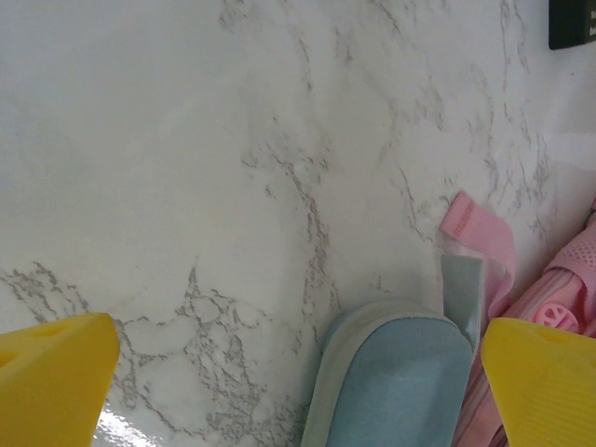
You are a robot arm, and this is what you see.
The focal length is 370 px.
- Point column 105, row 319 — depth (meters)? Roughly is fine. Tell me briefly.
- Close to 0.09 metres.
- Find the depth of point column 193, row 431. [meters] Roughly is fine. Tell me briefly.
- 0.15 metres from the camera.
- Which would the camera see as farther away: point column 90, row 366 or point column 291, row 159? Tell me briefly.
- Point column 291, row 159, it's more distant.
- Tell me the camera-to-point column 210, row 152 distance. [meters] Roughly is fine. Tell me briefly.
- The camera is 0.13 metres from point column 210, row 152.
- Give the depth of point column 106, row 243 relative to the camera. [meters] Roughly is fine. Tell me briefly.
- Depth: 0.12 metres.
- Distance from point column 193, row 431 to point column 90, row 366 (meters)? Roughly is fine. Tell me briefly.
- Straight line: 0.09 metres.
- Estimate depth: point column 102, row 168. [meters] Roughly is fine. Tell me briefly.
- Roughly 0.12 metres from the viewpoint.
